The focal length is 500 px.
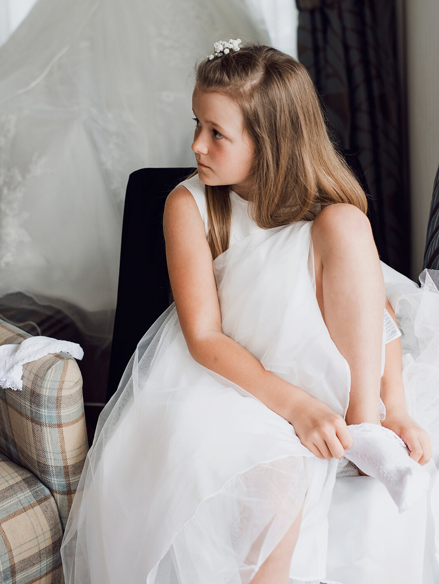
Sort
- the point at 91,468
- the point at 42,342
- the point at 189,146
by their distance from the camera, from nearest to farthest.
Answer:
the point at 91,468, the point at 42,342, the point at 189,146

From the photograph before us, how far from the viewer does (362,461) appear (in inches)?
28.8

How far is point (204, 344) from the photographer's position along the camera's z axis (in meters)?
0.89

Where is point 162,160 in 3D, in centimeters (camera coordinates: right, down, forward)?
(-19, -44, 167)

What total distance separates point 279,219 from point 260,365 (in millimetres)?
315

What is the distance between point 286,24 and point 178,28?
0.34 m

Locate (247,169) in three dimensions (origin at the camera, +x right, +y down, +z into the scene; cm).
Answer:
(6, -24, 98)

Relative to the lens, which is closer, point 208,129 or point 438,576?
point 438,576

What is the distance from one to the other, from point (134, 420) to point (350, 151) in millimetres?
912

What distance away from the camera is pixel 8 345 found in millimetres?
1052

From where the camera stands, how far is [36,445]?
0.95 metres

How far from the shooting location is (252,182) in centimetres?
102

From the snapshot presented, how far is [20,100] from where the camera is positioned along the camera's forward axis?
5.38 ft

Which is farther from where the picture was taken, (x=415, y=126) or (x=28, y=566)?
(x=415, y=126)

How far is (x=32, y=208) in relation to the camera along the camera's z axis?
1685mm

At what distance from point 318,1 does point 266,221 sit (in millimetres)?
905

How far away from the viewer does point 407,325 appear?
1.05m

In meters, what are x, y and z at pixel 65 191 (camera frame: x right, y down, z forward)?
(-0.52, -0.34, 1.68)

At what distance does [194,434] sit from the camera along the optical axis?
738 millimetres

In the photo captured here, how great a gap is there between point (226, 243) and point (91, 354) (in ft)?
3.11

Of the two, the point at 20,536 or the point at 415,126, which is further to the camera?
the point at 415,126

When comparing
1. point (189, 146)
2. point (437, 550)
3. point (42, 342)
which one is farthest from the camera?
point (189, 146)

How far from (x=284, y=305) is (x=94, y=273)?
103cm
